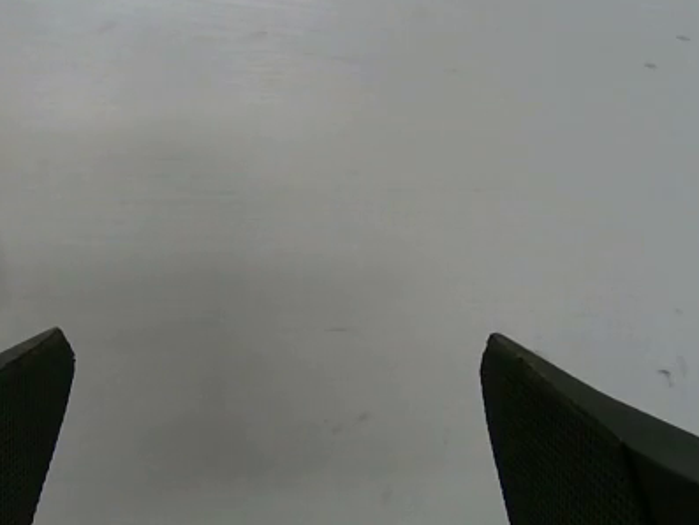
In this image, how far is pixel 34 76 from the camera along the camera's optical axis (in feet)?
0.943

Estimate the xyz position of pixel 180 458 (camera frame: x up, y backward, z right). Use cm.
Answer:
(-10.1, -34.9, -8.7)

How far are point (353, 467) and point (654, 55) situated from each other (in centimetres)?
26.7

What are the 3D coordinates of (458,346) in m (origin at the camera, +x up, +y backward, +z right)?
(-0.045, -0.375, 0.058)

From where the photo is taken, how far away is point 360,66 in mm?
323

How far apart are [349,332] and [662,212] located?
185 millimetres

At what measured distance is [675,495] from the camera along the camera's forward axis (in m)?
0.074

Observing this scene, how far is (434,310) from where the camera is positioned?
365 mm

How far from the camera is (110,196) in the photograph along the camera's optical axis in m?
0.308

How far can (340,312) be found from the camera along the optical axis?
352mm

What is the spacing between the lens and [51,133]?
0.295 metres

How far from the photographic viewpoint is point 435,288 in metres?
0.362

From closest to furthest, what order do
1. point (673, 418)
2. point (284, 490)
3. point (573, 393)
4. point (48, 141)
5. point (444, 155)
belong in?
point (573, 393) → point (48, 141) → point (444, 155) → point (284, 490) → point (673, 418)

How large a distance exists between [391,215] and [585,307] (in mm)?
127

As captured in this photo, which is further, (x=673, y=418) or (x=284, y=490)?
(x=673, y=418)

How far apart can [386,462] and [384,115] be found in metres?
0.187

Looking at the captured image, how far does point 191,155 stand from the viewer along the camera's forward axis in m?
0.313

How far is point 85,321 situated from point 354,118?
6.29 inches

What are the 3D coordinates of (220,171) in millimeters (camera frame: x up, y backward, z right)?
(42, -318, -60)

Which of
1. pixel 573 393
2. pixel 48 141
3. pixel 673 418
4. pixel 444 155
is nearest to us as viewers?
pixel 573 393

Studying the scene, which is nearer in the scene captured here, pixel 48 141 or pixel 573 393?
pixel 573 393

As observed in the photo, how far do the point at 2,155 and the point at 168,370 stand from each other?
0.413ft
